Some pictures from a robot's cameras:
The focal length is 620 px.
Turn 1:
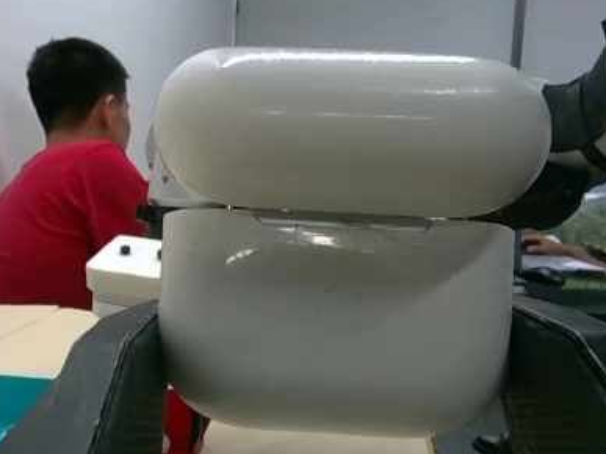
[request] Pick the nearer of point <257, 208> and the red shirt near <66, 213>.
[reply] point <257, 208>
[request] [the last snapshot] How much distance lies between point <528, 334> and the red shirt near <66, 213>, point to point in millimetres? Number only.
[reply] 1004
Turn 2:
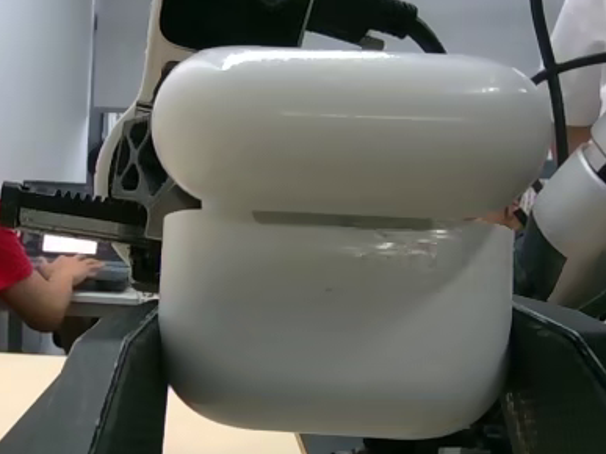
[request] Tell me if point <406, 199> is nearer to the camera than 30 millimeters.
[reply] No.
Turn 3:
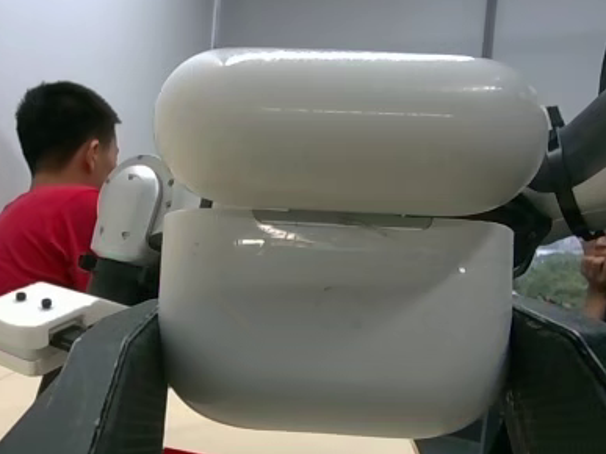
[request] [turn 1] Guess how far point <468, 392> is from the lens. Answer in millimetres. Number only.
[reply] 84
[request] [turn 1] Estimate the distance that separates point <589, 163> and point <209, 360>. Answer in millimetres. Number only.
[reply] 300
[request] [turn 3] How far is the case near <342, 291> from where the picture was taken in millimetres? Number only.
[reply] 87
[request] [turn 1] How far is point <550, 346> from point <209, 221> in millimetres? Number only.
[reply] 48
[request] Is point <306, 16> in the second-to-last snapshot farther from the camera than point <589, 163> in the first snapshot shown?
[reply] No.
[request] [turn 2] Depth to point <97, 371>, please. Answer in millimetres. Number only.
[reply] 73
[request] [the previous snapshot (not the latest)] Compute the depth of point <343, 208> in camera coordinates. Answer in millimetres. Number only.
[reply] 84
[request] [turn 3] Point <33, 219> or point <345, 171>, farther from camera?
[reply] point <33, 219>
